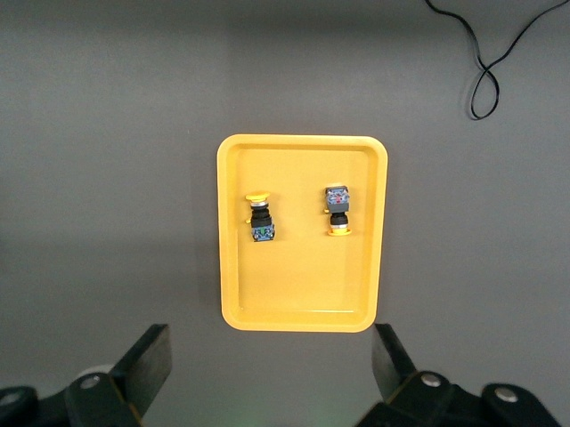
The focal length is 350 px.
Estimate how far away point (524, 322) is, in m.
0.61
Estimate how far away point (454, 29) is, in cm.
51.6
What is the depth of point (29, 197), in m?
0.59
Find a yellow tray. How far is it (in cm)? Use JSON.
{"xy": [307, 279], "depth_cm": 60.6}
